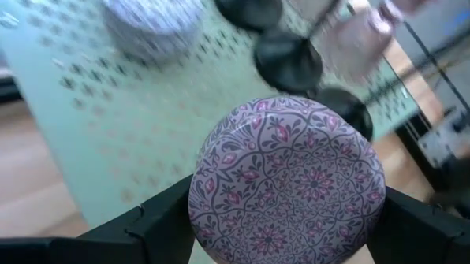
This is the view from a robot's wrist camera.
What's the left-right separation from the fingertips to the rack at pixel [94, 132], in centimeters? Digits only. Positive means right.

-11.0

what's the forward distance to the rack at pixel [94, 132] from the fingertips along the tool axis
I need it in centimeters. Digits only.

5.2

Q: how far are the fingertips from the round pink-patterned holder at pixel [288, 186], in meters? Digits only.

0.031

